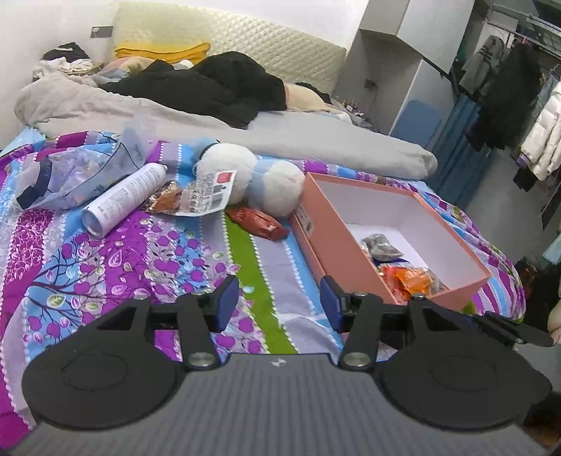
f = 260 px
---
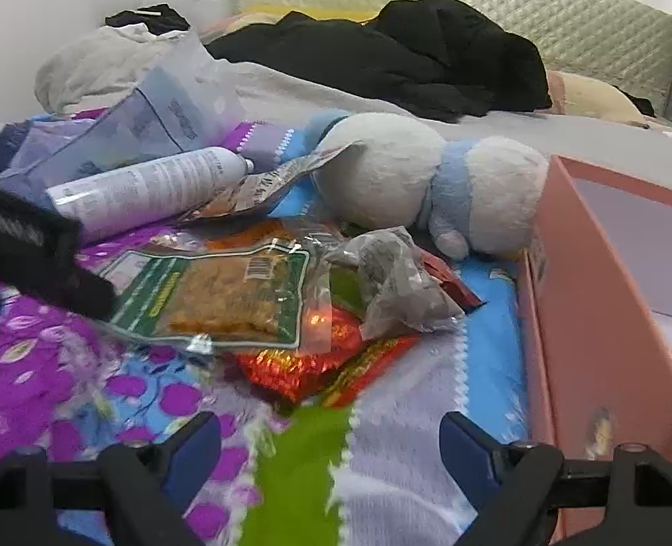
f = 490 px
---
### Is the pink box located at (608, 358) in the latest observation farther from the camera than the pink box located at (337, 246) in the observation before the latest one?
no

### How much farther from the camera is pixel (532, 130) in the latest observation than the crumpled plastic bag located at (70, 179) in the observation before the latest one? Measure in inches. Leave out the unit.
13.9

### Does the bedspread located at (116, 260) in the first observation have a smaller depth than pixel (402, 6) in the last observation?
yes

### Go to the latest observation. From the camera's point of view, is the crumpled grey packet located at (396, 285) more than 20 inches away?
no

